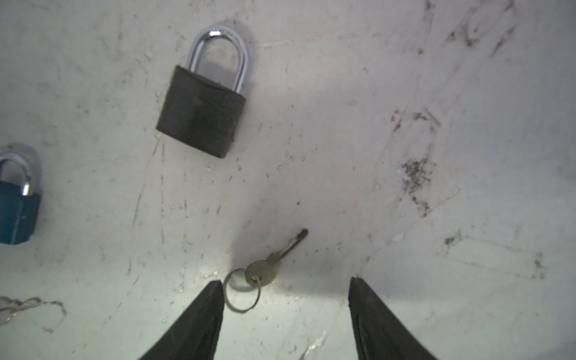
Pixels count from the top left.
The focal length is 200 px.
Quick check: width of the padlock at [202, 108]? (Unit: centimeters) 3.2 centimeters
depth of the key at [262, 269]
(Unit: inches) 4.2 inches
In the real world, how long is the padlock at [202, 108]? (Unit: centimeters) 5.4 centimeters
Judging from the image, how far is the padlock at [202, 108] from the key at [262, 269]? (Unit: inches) 3.1 inches
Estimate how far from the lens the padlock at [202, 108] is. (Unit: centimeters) 8.8 centimeters
